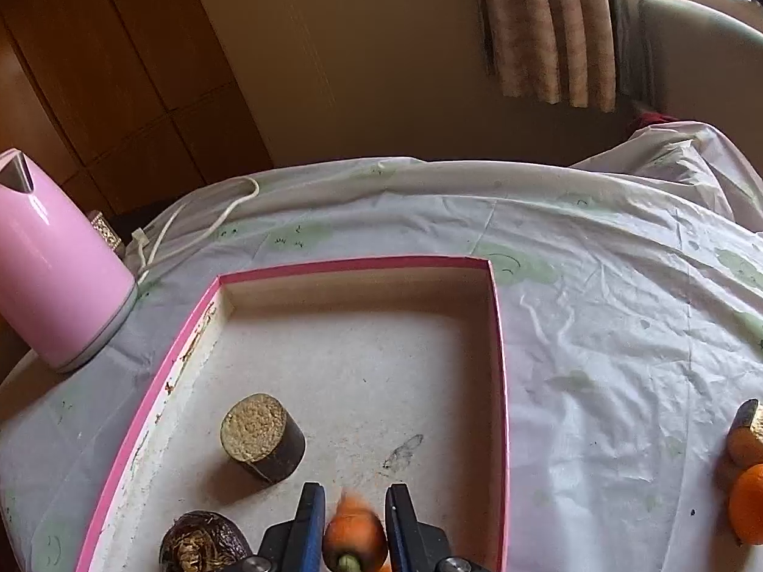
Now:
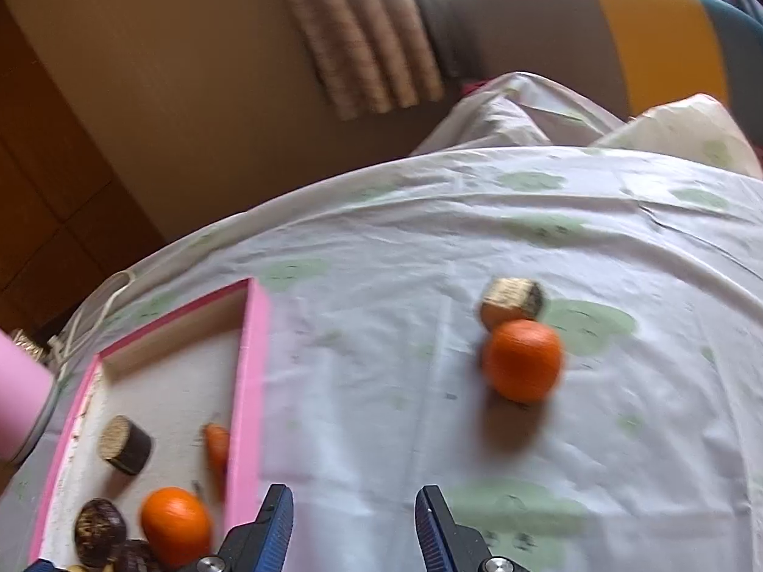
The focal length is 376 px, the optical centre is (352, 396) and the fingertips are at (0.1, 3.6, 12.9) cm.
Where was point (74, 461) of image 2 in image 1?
[160, 421]
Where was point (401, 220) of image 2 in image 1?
[636, 258]
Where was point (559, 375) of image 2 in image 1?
out of view
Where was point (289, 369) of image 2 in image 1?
[526, 407]
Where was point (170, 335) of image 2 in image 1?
[335, 287]
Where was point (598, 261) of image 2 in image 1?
out of view
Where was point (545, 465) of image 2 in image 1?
out of view
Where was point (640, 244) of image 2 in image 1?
out of view
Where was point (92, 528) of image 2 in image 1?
[202, 564]
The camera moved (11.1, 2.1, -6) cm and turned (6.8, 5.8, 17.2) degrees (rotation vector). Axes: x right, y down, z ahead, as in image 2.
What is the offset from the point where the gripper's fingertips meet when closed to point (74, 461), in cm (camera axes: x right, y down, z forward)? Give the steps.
Same point in image 1: (160, 421)
Lens distortion: too large to triangulate
Depth ≈ 24.9 cm
Right of the camera ≈ -23.4 cm
Down from the camera ≈ 5.5 cm
Offset = (right, down, depth) - fingertips = (-23.4, 5.5, 24.9) - (0.1, 3.6, 12.9) = (-23.5, 1.9, 12.0) cm
Between the fingers? no
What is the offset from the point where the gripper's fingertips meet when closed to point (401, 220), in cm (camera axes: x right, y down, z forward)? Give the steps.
Same point in image 1: (636, 258)
Lens distortion: too large to triangulate
Depth ≈ 30.0 cm
Right of the camera ≈ 4.3 cm
Down from the camera ≈ -15.3 cm
Offset = (right, down, depth) - fingertips = (4.3, -15.3, 30.0) - (0.1, 3.6, 12.9) = (4.2, -18.9, 17.1) cm
Between the fingers? no
